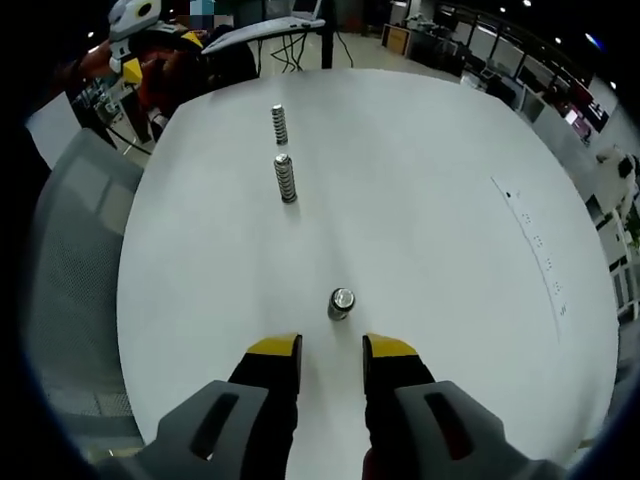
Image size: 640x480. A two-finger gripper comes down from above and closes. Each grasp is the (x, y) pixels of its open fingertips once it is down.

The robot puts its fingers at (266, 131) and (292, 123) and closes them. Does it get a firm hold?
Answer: Yes

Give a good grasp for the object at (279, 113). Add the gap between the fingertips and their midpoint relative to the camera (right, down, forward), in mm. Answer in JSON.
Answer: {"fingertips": [[265, 129], [294, 124]], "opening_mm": 37, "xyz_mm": [-62, -150, 236]}

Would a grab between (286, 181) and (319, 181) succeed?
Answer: No

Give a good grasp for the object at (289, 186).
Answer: [[256, 184], [317, 181]]

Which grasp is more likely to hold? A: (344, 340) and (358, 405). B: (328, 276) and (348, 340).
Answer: B

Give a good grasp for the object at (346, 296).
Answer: [[315, 294], [362, 319]]

